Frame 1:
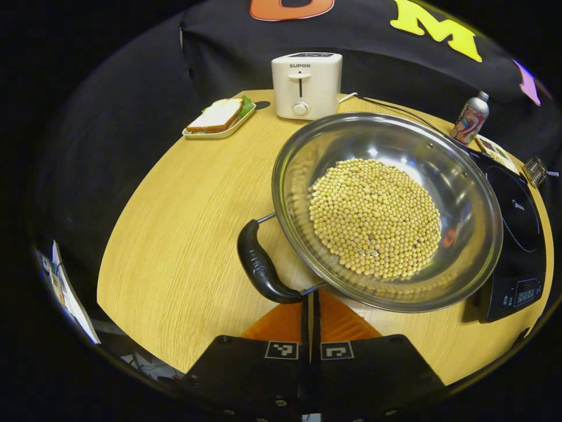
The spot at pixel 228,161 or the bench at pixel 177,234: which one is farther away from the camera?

the spot at pixel 228,161

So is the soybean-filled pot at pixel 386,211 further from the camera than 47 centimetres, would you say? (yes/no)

no

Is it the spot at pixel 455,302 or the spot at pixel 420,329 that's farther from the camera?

the spot at pixel 420,329

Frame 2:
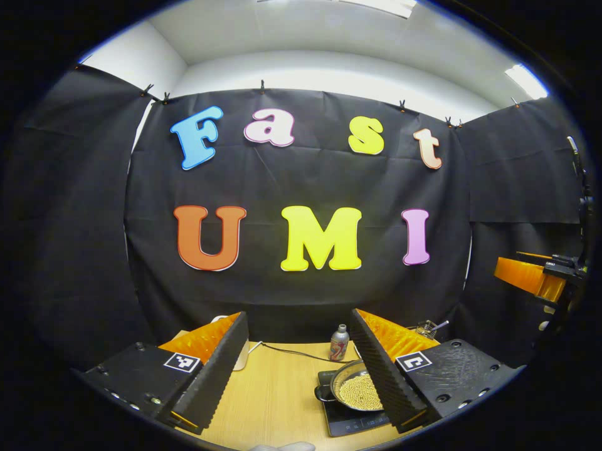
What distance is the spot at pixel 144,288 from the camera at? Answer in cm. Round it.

63 centimetres

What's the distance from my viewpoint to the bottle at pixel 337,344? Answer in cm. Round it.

53 centimetres

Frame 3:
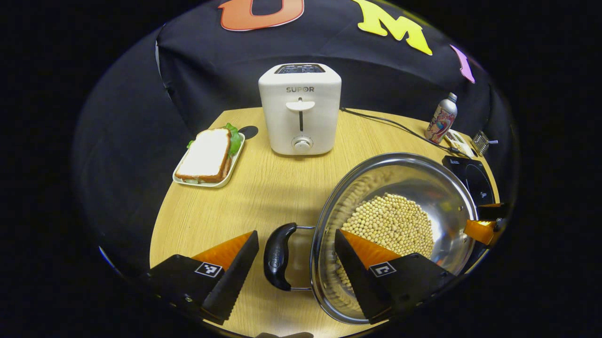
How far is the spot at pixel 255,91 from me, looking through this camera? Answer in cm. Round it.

38 centimetres

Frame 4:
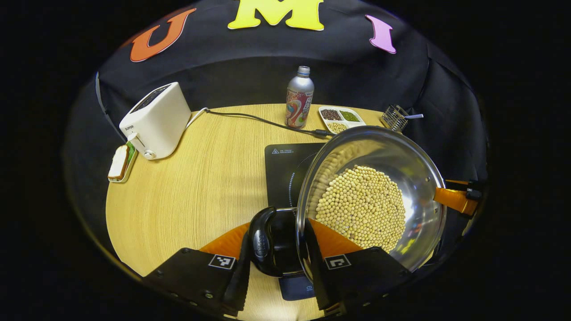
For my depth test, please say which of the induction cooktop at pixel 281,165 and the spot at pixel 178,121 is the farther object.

the spot at pixel 178,121

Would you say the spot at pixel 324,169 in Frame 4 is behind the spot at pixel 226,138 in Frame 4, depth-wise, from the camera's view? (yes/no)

no

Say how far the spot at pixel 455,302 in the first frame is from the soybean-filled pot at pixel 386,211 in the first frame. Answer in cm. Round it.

14 centimetres

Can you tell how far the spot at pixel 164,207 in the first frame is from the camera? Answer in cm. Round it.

24 centimetres

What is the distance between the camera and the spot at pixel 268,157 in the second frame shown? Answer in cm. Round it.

72 centimetres

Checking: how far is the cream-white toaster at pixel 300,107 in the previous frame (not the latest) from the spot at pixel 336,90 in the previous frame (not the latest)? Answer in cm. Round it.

6 centimetres

